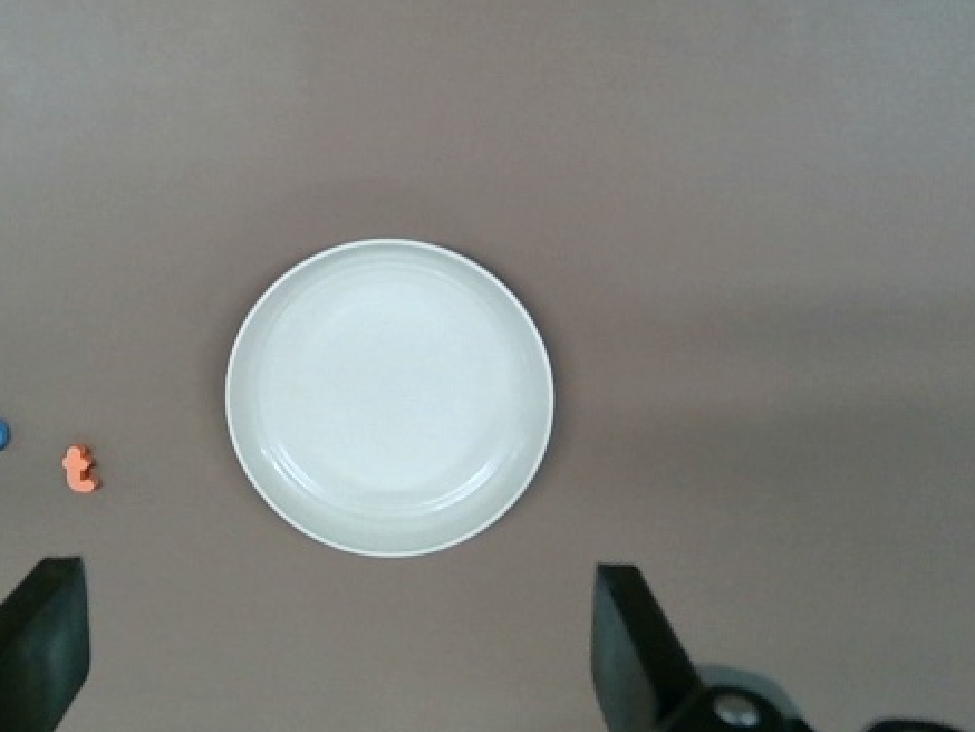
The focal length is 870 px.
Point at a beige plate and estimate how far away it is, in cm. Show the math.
Pixel: (389, 398)
Edge pixels: (226, 398), (554, 398)
Size in pixels = 554 - 226 = 328 px
Actual size: about 19.9 cm
Distance = focal length * actual size / size in pixels = 870 * 19.9 / 328 = 52.8 cm
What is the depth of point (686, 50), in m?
0.505
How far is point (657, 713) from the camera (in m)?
0.114
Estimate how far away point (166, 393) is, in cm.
55.1
